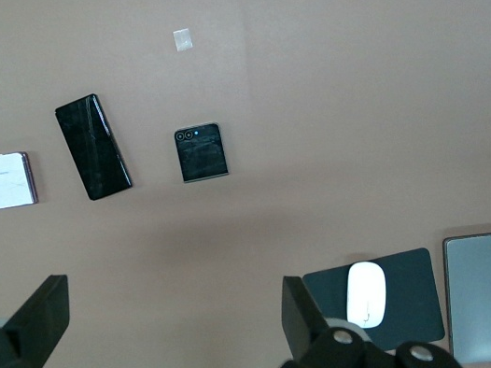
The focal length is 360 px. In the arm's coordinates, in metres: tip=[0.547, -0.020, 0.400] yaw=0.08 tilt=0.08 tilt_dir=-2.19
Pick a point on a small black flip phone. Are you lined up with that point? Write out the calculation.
Small black flip phone: at (201, 153)
Going straight down, the gripper lands at: (206, 148)
Offset right in the image ≈ -0.008 m
Offset up in the image ≈ -0.007 m
Image right, in the arm's axes = (cos(yaw), sin(yaw)) = (cos(0.08), sin(0.08)) = (0.997, 0.080)
Image up, in the arm's axes = (-sin(yaw), cos(yaw)) = (-0.080, 0.997)
Move = offset right · image right + offset up · image up = -0.008 · (0.997, 0.080) + (-0.007) · (-0.080, 0.997) = (-0.007, -0.008) m
Goal = tip + move = (0.547, -0.020) + (-0.007, -0.008) = (0.540, -0.028) m
Length of the move = √((-0.007)² + (-0.008)²) = 0.011 m
Lined up (within 0.02 m)? 0.011 < 0.02, so yes
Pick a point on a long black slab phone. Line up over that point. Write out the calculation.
Long black slab phone: at (93, 147)
Going straight down, the gripper lands at: (206, 148)
Offset right in the image ≈ -0.177 m
Offset up in the image ≈ 0.006 m
Image right, in the arm's axes = (cos(yaw), sin(yaw)) = (cos(0.08), sin(0.08)) = (0.997, 0.080)
Image up, in the arm's axes = (-sin(yaw), cos(yaw)) = (-0.080, 0.997)
Move = offset right · image right + offset up · image up = -0.177 · (0.997, 0.080) + 0.006 · (-0.080, 0.997) = (-0.177, -0.008) m
Goal = tip + move = (0.547, -0.020) + (-0.177, -0.008) = (0.370, -0.028) m
Length of the move = √((-0.177)² + (-0.008)²) = 0.177 m
Lined up before the move (within 0.02 m)? 0.177 ≥ 0.02, so no
